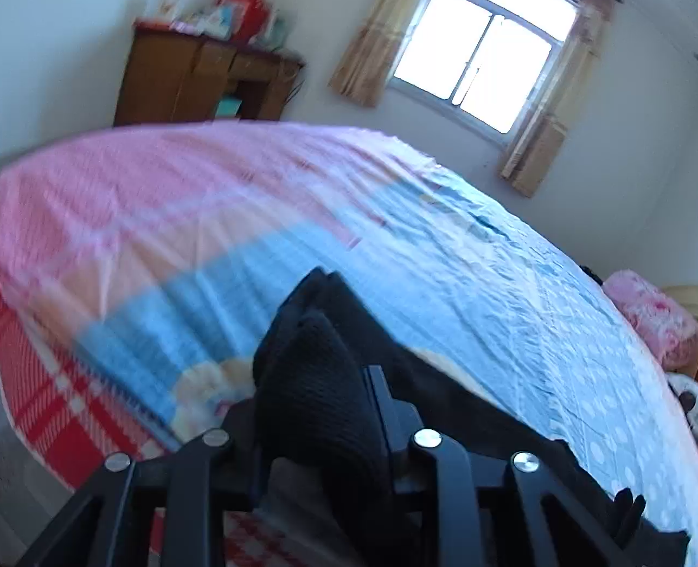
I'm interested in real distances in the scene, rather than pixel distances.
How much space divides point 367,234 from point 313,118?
2282mm

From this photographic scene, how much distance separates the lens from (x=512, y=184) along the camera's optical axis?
6.371 ft

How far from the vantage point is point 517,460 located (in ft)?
0.22

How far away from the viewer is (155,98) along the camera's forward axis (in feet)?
4.38

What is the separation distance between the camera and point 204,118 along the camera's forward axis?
1.57 metres

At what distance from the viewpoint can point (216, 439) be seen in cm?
7.2

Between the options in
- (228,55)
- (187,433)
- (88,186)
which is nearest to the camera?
(187,433)

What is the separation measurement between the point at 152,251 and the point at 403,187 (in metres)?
0.51

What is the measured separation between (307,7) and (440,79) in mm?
1176

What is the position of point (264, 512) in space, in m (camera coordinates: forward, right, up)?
(0.099, -0.030, -0.085)

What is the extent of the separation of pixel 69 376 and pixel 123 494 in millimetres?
91

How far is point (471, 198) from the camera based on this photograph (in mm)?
1023

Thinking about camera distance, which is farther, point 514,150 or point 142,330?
point 514,150

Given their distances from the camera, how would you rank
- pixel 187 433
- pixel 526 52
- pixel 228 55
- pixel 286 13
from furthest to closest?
pixel 286 13
pixel 526 52
pixel 228 55
pixel 187 433

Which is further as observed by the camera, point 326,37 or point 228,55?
point 326,37

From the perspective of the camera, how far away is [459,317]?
0.32 meters

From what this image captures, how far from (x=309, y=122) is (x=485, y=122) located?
4.245 ft

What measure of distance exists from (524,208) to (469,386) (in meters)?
2.29

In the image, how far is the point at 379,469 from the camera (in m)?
0.07

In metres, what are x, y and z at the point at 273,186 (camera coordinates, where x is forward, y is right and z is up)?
(0.329, -0.077, 0.101)

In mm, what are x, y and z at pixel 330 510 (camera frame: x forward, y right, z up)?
(107, -5, -88)

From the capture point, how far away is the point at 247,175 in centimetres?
31.9

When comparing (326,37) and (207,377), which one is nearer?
(207,377)
